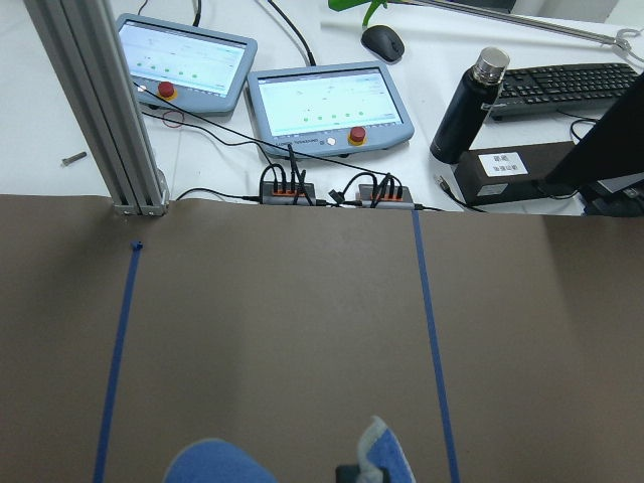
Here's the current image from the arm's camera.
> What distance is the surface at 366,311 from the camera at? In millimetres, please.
631 millimetres or so.
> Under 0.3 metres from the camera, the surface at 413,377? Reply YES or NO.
NO
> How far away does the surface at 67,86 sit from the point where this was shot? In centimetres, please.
Around 45.8 centimetres.
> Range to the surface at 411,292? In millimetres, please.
Roughly 652 millimetres from the viewpoint.
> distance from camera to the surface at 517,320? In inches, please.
Roughly 25.5 inches from the viewpoint.
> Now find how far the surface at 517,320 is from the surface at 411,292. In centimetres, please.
roughly 15.2 centimetres
